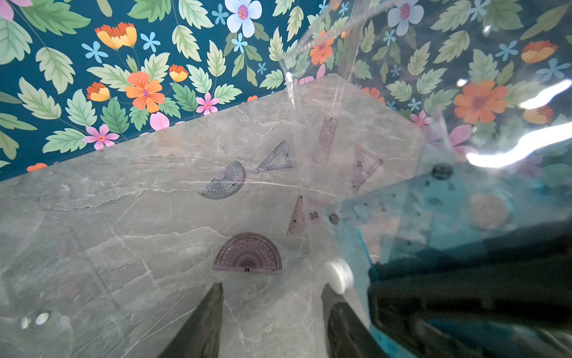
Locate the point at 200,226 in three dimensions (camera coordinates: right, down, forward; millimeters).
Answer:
(-125, 72, 330)

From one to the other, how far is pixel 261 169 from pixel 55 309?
34.6 centimetres

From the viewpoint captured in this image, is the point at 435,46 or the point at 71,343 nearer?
the point at 71,343

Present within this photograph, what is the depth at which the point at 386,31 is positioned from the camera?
1.781ft

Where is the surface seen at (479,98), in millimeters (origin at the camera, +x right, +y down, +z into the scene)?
(451, -168, 441)

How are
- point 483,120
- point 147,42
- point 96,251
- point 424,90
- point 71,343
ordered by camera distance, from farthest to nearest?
point 424,90
point 483,120
point 147,42
point 96,251
point 71,343

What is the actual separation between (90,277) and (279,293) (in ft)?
0.877

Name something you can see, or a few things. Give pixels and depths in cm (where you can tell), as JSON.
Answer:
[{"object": "white snap button", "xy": [338, 276]}, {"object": "clear pouch", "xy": [380, 130]}, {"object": "table", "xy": [93, 248], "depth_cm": 30.6}]

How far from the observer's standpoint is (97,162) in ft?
1.354

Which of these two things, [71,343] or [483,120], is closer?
[71,343]

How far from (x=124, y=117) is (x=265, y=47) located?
1.215 feet

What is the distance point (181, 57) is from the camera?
43.4cm

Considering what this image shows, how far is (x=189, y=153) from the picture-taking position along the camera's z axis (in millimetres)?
432

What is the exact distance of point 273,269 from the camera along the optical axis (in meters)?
0.292

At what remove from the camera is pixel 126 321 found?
0.252 metres

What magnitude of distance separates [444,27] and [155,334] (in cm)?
75.0

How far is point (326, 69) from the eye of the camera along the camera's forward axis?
2.145 feet

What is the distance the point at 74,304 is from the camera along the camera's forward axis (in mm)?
261
